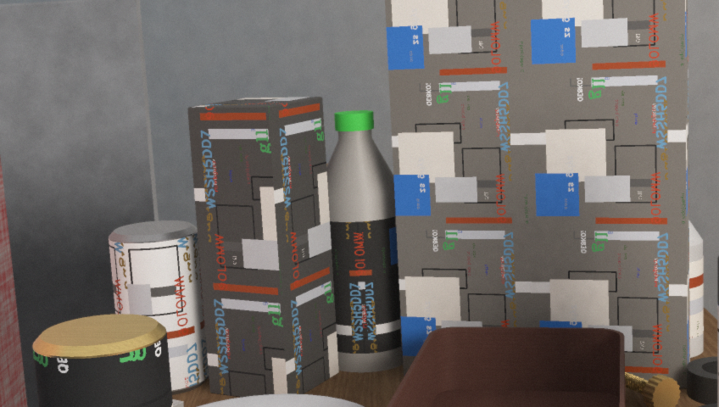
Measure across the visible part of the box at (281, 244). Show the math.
Actual size ≈ 9.8 cm
Opposite edges: (199, 250), (330, 242)
Apparent size = √((330 − 199)² + (250 − 242)²) = 131 px
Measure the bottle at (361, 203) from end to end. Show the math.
Actual size ≈ 20.0 cm
Opposite edges: (356, 110), (372, 372)
Apparent size = √((372 − 356)² + (372 − 110)²) = 262 px
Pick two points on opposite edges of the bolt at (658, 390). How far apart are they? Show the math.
Actual size ≈ 3.3 cm
Opposite edges: (632, 389), (680, 391)
Apparent size = √((680 − 632)² + (391 − 389)²) = 48 px
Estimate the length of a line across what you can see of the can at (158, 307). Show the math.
Actual size ≈ 6.5 cm
Opposite edges: (115, 311), (203, 304)
Apparent size = √((203 − 115)² + (311 − 304)²) = 88 px
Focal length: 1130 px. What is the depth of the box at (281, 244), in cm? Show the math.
Distance = focal length × actual size ÷ apparent size = 1130 × 9.8 ÷ 131 = 84.5 cm
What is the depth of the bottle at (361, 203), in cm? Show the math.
Distance = focal length × actual size ÷ apparent size = 1130 × 20.0 ÷ 262 = 86.3 cm
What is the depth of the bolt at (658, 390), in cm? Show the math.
Distance = focal length × actual size ÷ apparent size = 1130 × 3.3 ÷ 48 = 77.7 cm
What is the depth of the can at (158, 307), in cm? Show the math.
Distance = focal length × actual size ÷ apparent size = 1130 × 6.5 ÷ 88 = 83.5 cm
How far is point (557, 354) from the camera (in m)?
0.789
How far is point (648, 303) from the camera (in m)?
0.790
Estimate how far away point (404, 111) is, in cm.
81.9
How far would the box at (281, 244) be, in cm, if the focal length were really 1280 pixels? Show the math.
Distance = focal length × actual size ÷ apparent size = 1280 × 9.8 ÷ 131 = 95.8 cm
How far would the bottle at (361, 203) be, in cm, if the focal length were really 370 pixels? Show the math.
Distance = focal length × actual size ÷ apparent size = 370 × 20.0 ÷ 262 = 28.2 cm
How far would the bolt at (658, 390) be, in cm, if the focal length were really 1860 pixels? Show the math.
Distance = focal length × actual size ÷ apparent size = 1860 × 3.3 ÷ 48 = 127.9 cm
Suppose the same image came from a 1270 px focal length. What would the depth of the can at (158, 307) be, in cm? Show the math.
Distance = focal length × actual size ÷ apparent size = 1270 × 6.5 ÷ 88 = 93.8 cm
